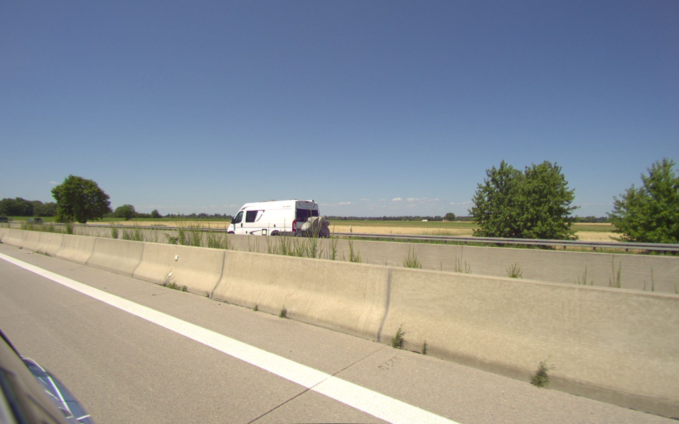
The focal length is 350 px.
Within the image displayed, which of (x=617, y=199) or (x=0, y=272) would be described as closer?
(x=0, y=272)

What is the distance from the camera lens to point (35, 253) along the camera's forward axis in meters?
14.5

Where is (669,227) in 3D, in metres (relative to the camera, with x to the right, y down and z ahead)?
(18.08, 0.88, 19.04)

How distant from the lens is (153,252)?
8208 mm

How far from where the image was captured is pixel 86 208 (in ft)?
261

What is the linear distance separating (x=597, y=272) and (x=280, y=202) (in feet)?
50.3

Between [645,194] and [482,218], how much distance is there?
9271 mm

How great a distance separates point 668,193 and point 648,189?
3.45 ft

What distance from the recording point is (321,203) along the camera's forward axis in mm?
16718

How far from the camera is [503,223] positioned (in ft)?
80.0

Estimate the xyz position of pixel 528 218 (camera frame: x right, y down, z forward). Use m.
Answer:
(12.98, 0.50, 23.62)

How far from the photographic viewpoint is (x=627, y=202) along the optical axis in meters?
21.2

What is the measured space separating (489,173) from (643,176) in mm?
8444

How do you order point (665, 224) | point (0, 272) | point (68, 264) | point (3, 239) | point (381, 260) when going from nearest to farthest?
point (381, 260)
point (0, 272)
point (68, 264)
point (665, 224)
point (3, 239)

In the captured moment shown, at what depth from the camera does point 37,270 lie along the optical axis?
387 inches

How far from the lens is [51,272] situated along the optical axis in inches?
376

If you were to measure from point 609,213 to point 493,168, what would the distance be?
7.25 metres

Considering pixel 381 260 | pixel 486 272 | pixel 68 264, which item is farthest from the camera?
pixel 68 264

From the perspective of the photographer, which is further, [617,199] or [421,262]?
[617,199]

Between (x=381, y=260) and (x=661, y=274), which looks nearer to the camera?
(x=661, y=274)

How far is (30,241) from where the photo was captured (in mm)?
16342

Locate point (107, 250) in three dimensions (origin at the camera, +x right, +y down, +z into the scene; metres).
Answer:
(-6.52, 1.11, 10.14)

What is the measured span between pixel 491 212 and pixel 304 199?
14.5m
